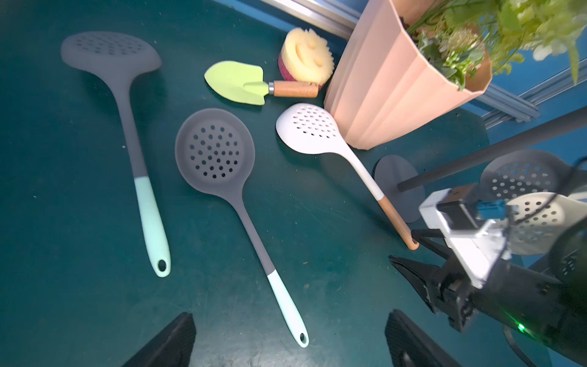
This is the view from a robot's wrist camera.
The real-world distance between the surface at (319,84) and the surface at (478,38) is approximately 8.4 inches.
The distance between the lens and the surface at (480,334) is 16.2 inches.
The surface at (342,132) is at a depth of 14.6 inches.
